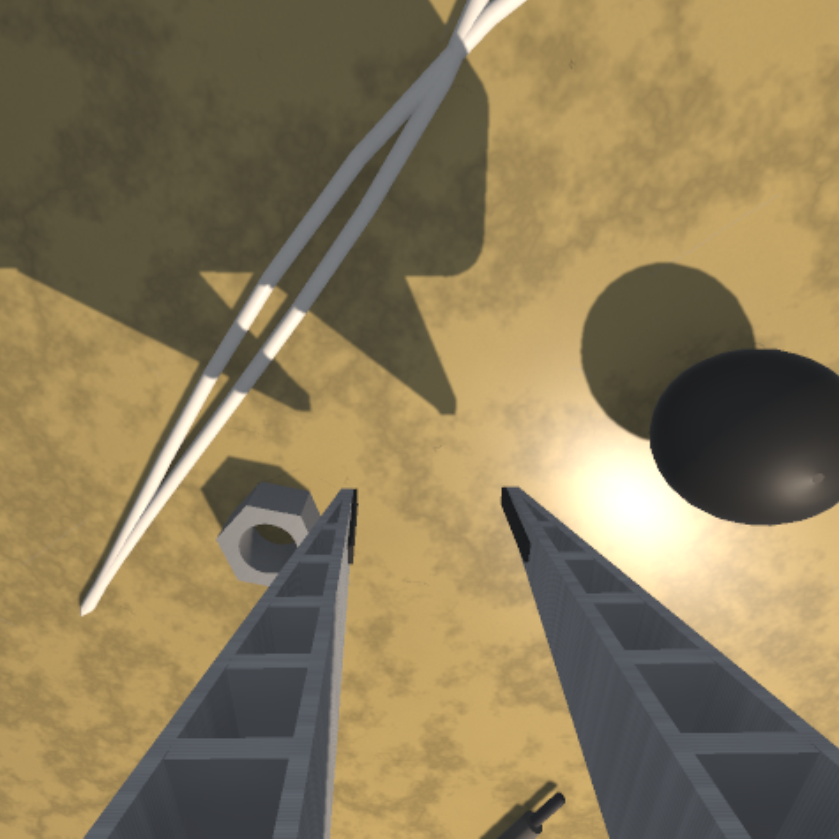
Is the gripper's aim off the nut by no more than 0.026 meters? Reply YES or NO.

NO.

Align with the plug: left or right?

Right.

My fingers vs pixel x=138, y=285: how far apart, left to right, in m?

Left: 0.074 meters.

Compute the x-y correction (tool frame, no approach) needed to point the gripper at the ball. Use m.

Right: 0.062 meters and up: 0.022 meters.

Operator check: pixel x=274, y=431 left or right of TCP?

Left.

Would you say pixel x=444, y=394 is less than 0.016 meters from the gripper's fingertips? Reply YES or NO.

NO.

